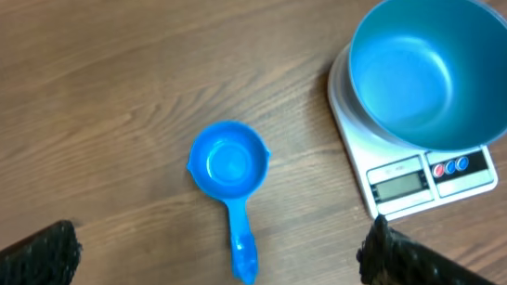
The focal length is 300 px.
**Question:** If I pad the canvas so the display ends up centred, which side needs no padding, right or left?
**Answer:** left

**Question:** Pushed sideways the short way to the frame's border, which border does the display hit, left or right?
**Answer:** right

